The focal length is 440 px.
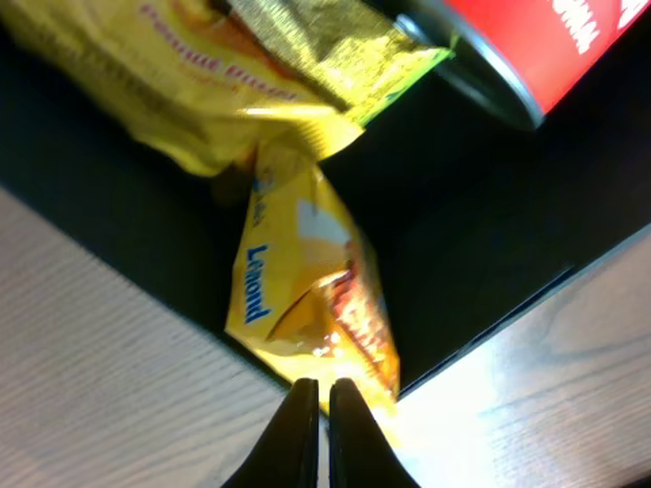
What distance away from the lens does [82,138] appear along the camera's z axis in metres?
0.111

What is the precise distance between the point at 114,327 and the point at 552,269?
6.79 inches

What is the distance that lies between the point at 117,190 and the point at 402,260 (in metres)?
0.094

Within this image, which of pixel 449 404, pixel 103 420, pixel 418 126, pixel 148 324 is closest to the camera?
pixel 418 126

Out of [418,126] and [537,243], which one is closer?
[537,243]

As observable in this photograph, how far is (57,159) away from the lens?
0.321ft

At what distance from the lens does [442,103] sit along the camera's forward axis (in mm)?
159

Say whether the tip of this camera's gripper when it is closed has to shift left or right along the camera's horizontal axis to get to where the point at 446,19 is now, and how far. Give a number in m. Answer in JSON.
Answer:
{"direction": "right", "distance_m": 0.026}

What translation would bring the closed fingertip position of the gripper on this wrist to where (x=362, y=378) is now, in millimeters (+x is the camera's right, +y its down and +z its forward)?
(10, -3, 7)

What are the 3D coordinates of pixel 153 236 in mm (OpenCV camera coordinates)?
(-43, -2, 110)

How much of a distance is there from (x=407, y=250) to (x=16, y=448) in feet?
0.718

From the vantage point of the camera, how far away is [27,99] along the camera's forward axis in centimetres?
10.1

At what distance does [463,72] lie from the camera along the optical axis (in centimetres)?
13.6

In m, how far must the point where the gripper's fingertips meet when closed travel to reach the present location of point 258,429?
0.155

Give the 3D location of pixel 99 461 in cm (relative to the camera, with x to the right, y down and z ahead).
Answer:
(-12.0, 11.5, 23.0)

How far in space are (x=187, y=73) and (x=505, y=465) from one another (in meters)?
0.286

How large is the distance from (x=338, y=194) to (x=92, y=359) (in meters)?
0.135

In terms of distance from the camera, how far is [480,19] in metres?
0.085

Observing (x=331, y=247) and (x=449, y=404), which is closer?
(x=331, y=247)

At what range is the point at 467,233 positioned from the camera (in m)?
0.141

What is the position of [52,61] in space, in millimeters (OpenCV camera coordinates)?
(-66, -44, 105)

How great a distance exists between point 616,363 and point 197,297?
0.240 m

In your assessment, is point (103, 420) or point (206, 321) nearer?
point (206, 321)

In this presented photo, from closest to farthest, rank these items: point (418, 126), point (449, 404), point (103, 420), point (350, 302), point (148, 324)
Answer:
point (350, 302) → point (418, 126) → point (148, 324) → point (103, 420) → point (449, 404)

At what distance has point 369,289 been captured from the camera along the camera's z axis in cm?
11.2

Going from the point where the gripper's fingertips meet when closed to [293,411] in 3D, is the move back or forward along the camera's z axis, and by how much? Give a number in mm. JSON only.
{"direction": "back", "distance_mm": 20}

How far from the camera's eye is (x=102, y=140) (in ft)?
0.390
